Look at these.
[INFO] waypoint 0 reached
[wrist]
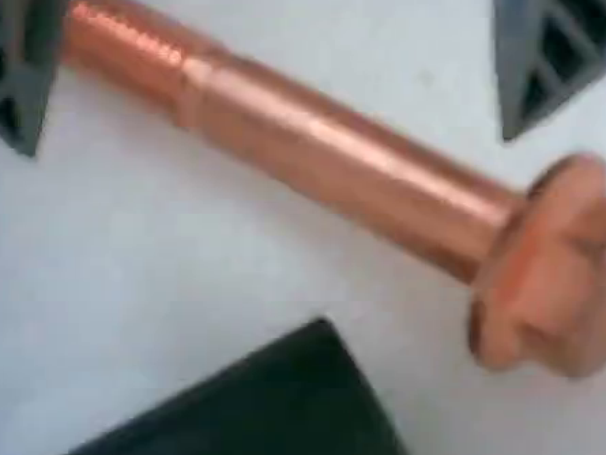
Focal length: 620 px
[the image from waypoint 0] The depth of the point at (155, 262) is 0.141 metres.
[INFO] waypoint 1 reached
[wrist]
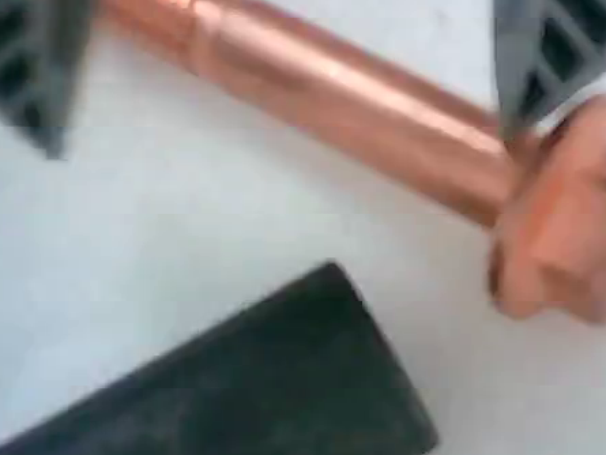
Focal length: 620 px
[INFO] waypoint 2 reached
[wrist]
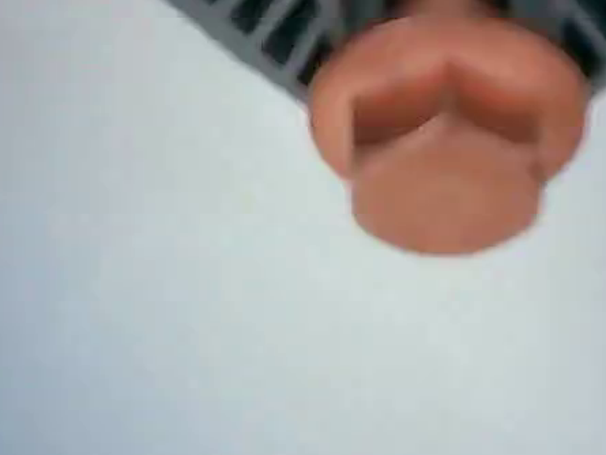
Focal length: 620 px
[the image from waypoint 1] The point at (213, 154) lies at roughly 0.125 metres from the camera.
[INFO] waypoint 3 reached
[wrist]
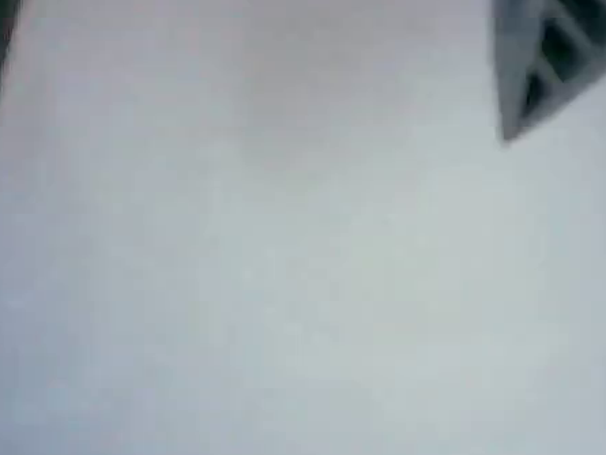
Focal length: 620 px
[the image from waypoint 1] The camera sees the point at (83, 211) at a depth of 0.128 metres.
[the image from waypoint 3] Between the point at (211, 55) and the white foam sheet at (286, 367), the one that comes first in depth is the white foam sheet at (286, 367).
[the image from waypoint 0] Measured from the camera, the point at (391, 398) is 0.159 metres away.
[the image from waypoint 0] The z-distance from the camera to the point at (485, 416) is 0.163 metres.
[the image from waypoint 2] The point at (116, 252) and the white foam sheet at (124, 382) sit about 0.044 metres from each other.
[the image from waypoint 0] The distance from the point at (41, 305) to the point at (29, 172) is 0.033 metres.
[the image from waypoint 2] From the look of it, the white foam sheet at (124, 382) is 0.186 metres from the camera.
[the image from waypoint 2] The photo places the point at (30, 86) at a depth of 0.150 metres.
